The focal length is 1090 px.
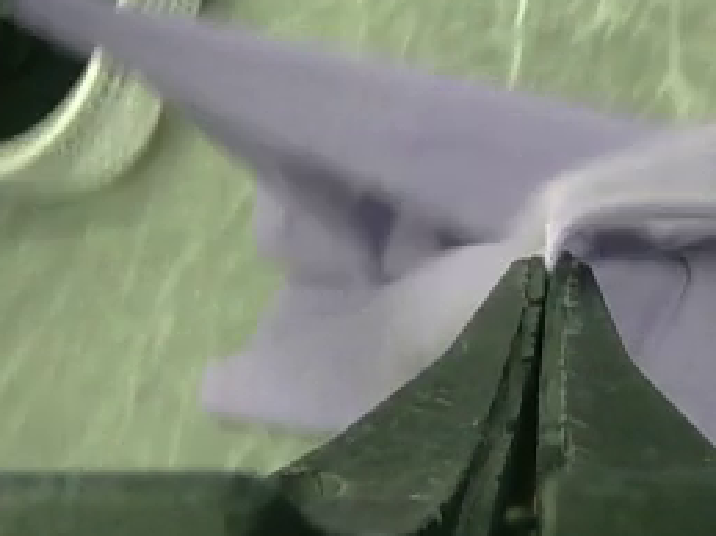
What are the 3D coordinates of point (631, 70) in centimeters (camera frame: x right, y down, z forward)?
(16.3, -11.8, 63.0)

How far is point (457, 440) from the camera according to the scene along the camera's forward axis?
8.7 cm

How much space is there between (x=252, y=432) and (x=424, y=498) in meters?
0.63

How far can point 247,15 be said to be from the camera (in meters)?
0.86

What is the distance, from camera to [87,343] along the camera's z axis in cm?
81.5

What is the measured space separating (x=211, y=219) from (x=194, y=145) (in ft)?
0.24

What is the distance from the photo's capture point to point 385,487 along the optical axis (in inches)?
3.08

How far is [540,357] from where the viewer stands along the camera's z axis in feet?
0.36

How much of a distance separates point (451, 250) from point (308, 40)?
0.24 metres

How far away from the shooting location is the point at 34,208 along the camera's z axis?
913mm

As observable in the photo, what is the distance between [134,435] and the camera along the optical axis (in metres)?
0.75

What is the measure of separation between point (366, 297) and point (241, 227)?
5.15 inches

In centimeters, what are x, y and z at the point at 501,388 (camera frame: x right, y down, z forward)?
(1.3, 1.1, 10.0)

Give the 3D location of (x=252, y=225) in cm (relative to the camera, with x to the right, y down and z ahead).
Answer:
(-6.7, -3.0, 76.0)

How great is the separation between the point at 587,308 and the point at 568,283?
12mm

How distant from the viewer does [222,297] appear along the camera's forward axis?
0.76 metres

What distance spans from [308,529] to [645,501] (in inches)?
0.58

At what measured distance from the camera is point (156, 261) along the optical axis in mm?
806
